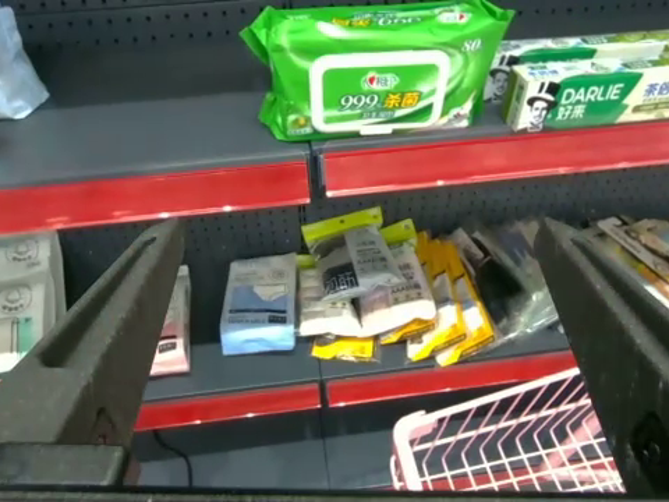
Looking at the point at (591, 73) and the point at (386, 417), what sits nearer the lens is the point at (591, 73).
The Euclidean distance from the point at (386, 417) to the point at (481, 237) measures 47.6cm.
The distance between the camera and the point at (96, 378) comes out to 7.8cm.
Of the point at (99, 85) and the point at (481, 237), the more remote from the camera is the point at (481, 237).
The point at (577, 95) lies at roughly 40.7cm from the camera.
